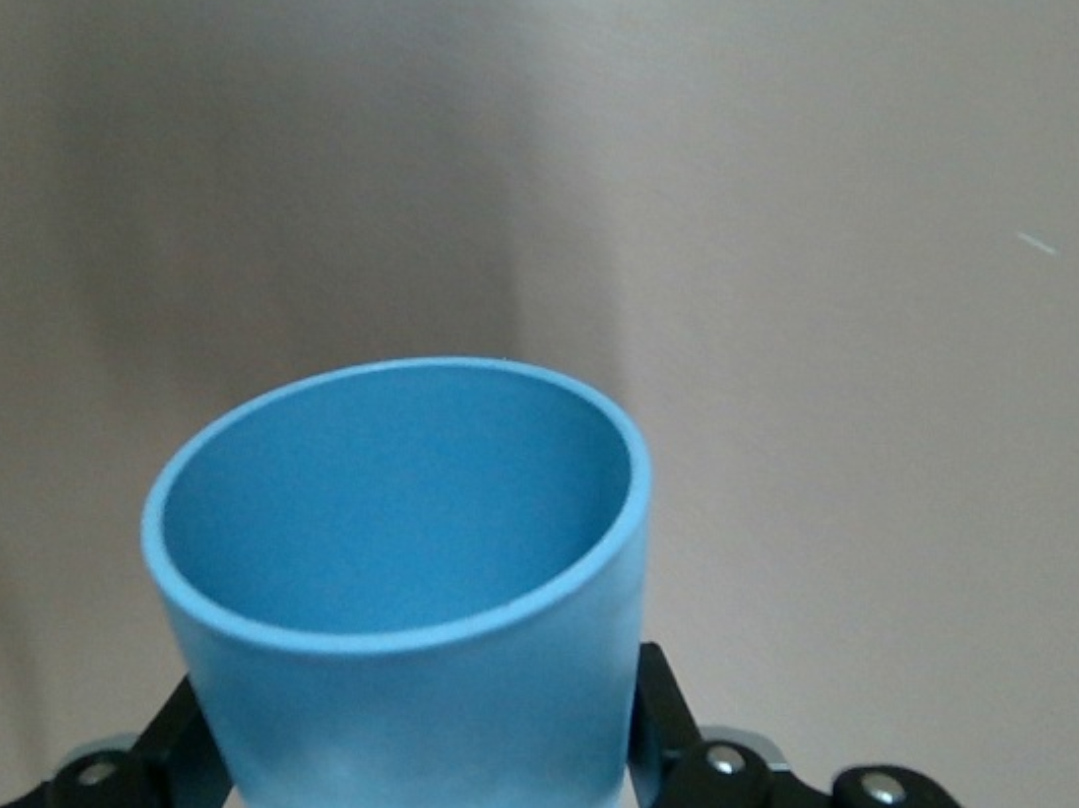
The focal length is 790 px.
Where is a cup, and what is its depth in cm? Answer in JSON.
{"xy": [393, 551], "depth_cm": 16.0}
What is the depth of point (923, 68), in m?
0.19
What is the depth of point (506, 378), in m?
0.15
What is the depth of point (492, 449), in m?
0.15
